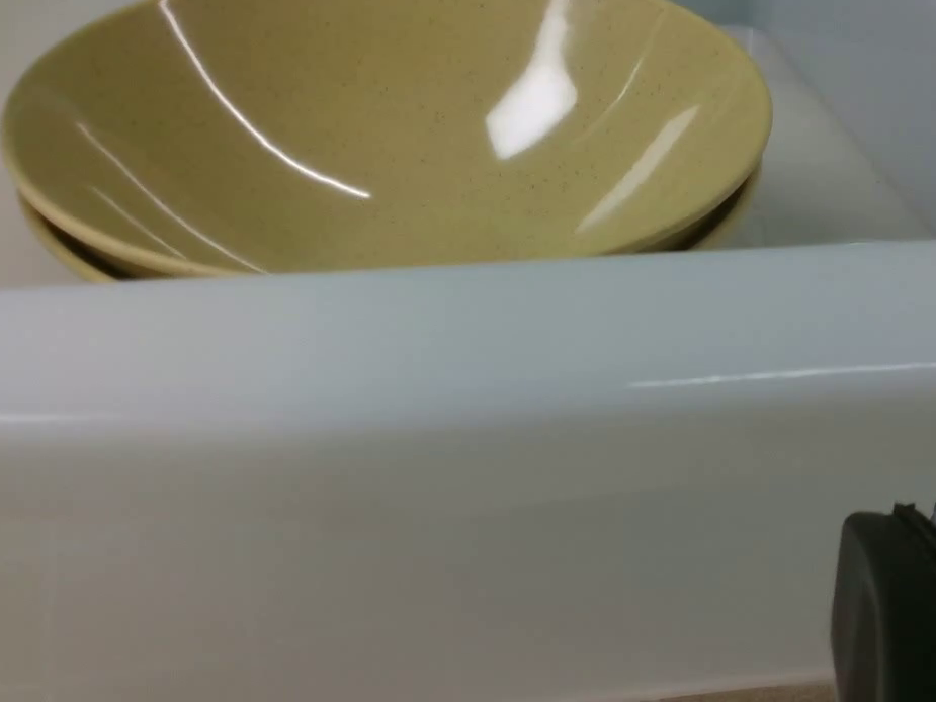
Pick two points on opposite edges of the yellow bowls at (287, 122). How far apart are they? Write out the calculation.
Actual span ≈ 22.5 cm
Edges: (0, 137), (768, 97)
Span in pixels = √((768 − 0)² + (137 − 97)²) = 769 px
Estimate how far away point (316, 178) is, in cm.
36.0
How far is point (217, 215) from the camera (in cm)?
32.1
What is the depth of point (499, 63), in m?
0.383
